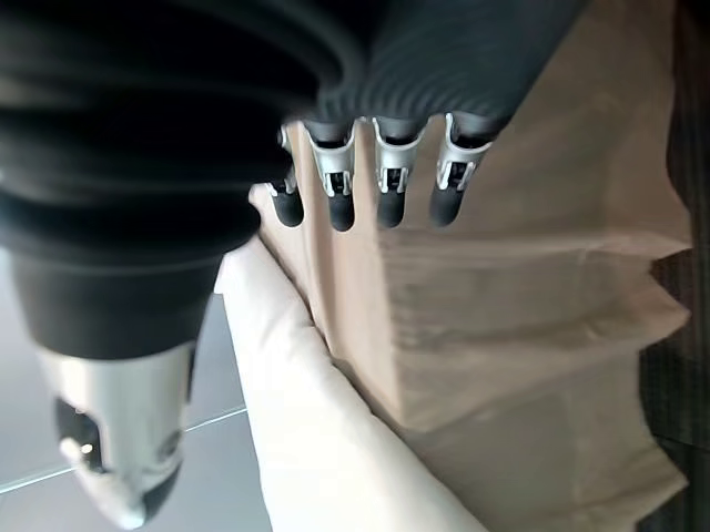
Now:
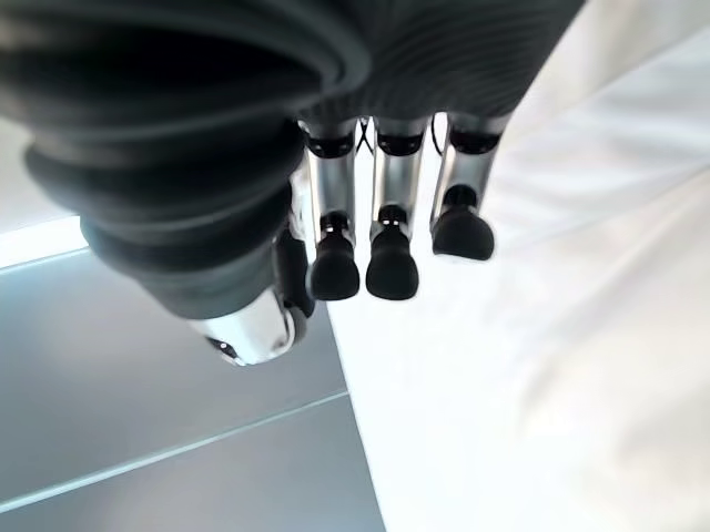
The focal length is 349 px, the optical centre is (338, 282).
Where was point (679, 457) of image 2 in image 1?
[377, 445]
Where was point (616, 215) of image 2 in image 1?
[355, 316]
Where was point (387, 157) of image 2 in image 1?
moved
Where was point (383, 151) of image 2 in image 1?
moved
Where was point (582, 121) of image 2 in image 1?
[339, 267]
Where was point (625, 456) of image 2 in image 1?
[358, 447]
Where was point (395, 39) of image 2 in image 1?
on the gripper
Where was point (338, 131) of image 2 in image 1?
on the gripper
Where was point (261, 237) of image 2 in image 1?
on the gripper
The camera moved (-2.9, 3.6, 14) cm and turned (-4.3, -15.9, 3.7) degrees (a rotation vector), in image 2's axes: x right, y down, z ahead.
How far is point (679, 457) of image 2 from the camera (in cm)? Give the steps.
In image 1: (377, 445)
Lens distortion: small
With the camera's turn undone = (377, 445) rotated by (4.3, 15.9, -3.7) degrees = (488, 419)
Parallax in x = 488 − 679 = -191 px
Pixels from centre = 488 − 338 = 150 px
Depth = (focal length × move right − pixels from centre × move ahead) ÷ parallax = (349 × (-2.9) − 150 × 14) ÷ (-191) = (-1012.1 − 2100) ÷ (-191) = -3112.1 ÷ (-191) = 16.3 cm
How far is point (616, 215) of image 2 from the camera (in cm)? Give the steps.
In image 1: (355, 316)
Lens distortion: small
With the camera's turn undone = (355, 316) rotated by (4.3, 15.9, -3.7) degrees = (457, 286)
Parallax in x = 457 − 616 = -159 px
Pixels from centre = 457 − 338 = 119 px
Depth = (focal length × move right − pixels from centre × move ahead) ÷ parallax = (349 × (-2.9) − 119 × 14) ÷ (-159) = (-1012.1 − 1666) ÷ (-159) = -2678.1 ÷ (-159) = 16.8 cm
